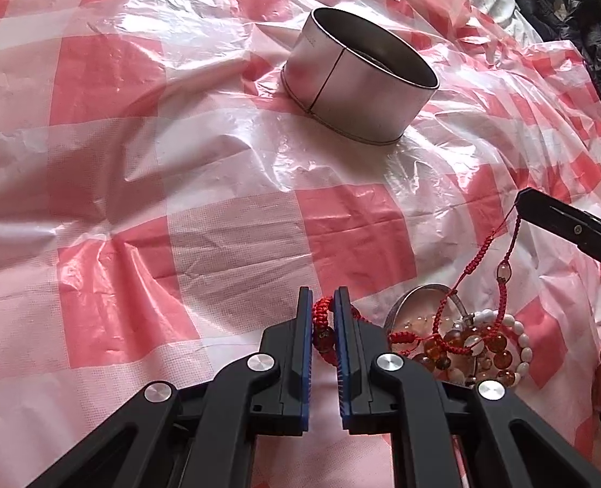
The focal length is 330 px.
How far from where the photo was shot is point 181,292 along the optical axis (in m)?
0.123

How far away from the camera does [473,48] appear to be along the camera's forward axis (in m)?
0.447

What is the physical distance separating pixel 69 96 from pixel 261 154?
97 millimetres

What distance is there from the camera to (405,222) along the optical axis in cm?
16.9

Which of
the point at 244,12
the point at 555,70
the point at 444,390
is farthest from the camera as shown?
the point at 555,70

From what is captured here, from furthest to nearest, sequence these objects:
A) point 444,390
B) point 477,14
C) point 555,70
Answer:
1. point 555,70
2. point 477,14
3. point 444,390

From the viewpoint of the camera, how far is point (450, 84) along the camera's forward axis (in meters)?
0.285

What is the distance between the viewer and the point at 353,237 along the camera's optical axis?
6.12 inches

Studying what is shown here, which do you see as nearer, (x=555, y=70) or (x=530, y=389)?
(x=530, y=389)

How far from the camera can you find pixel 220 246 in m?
0.131

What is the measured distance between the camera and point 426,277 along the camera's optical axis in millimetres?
169

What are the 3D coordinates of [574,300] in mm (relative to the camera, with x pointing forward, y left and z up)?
(198, -218, -52)

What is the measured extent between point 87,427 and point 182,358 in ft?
0.148

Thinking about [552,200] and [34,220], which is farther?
[552,200]

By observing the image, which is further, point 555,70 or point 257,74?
point 555,70

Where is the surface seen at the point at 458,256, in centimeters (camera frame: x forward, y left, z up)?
(18.0, -9.2, -0.9)

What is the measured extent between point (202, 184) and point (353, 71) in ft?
0.334

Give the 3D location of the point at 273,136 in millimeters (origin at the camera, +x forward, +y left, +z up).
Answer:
(161, 14, 54)

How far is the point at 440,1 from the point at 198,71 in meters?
0.465

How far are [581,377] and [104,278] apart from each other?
0.983ft

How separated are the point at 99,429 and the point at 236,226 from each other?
0.312 ft

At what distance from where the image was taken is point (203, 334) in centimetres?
11.6

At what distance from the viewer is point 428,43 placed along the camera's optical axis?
0.342 m
